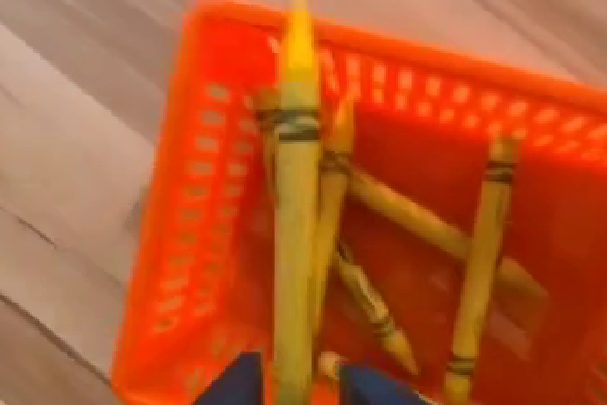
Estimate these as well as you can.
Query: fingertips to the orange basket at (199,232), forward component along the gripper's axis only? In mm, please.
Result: That'd be 70 mm.
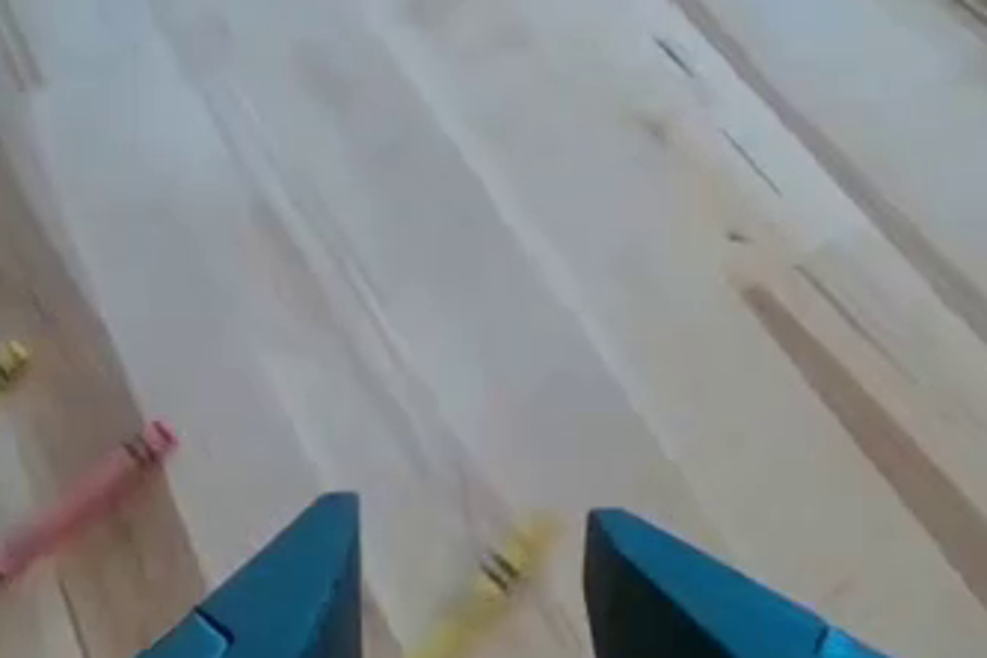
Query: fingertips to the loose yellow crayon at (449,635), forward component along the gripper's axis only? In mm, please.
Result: That'd be 126 mm.
